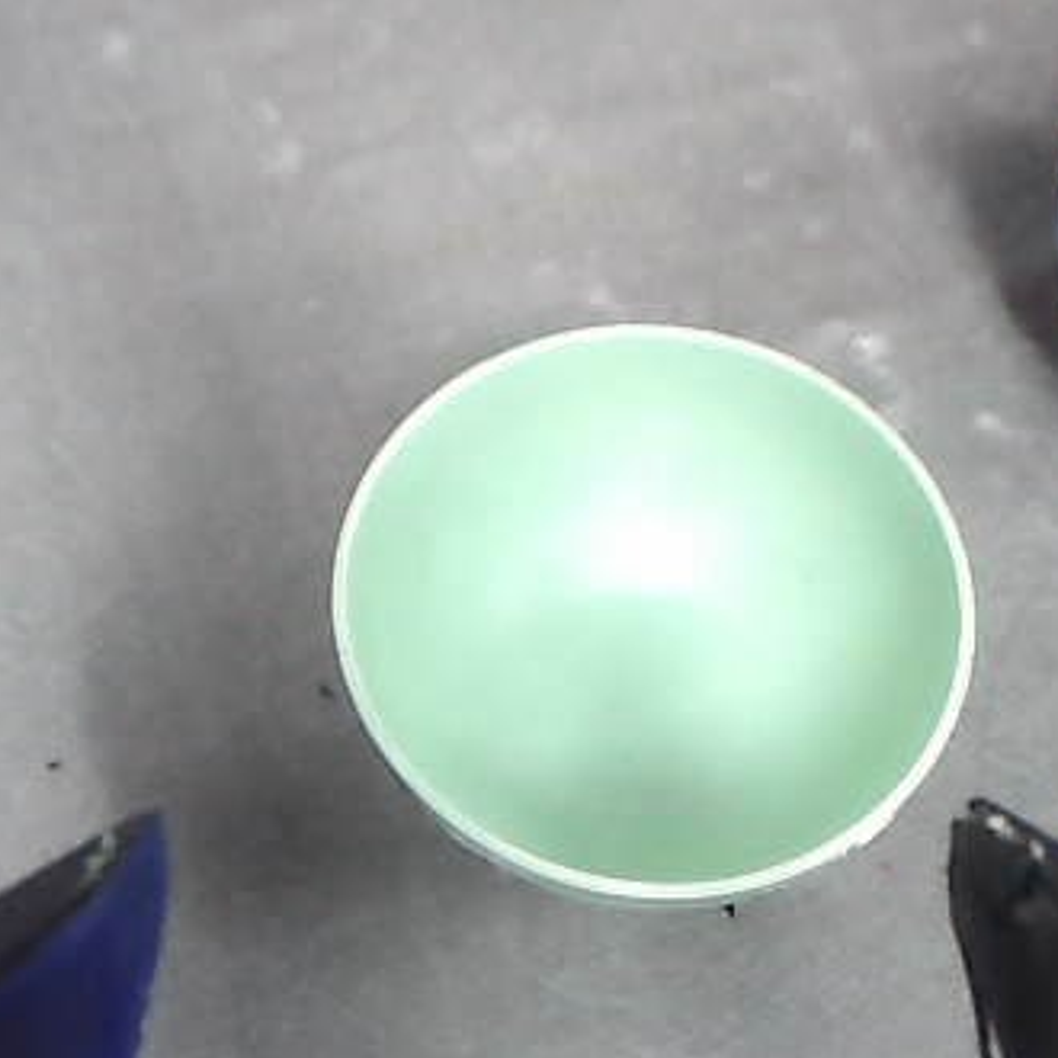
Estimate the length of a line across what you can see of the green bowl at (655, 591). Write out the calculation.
Real size: about 14.9 cm
Opposite edges: (335, 613), (969, 613)
Size in the image = 969 - 335 = 634 px
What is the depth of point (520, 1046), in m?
0.36
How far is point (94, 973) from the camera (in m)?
0.11
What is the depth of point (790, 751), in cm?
37.5
